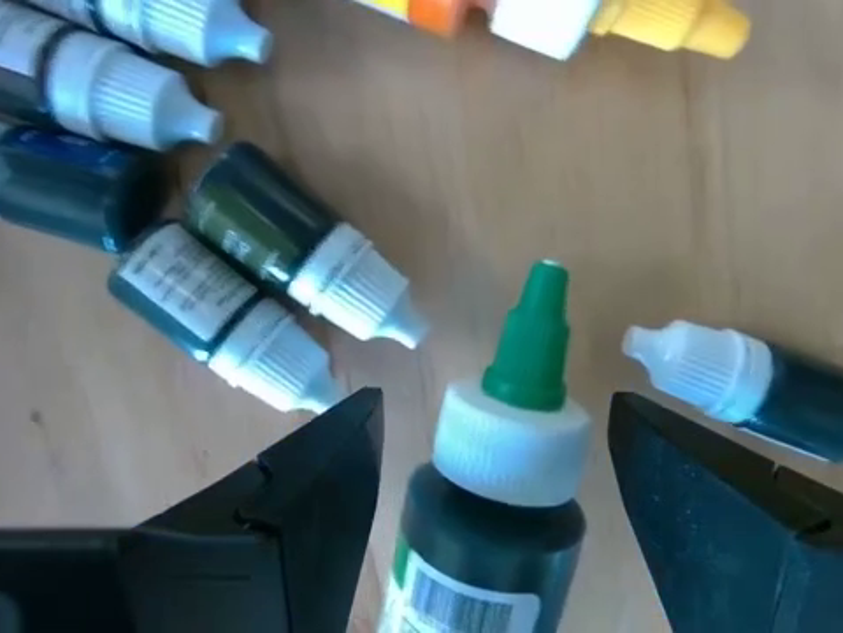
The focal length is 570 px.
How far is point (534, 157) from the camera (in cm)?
11.1
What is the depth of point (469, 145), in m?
0.111
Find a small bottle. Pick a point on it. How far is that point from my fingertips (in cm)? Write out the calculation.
Where the fingertips would meet: pixel (507, 420), depth ≈ 11.0 cm
Small bottle: pixel (792, 398), depth ≈ 10.4 cm
Forward = object depth − fingertip depth = 10.4 − 11.0 = -0.6 cm
Right of the fingertips ≈ 5.2 cm
Down from the fingertips ≈ -0.5 cm
Distance = √(forward² + right² + down²) = √((-0.6)² + 5.2² + (-0.5)²) = 5.3 cm
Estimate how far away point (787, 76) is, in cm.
10.8
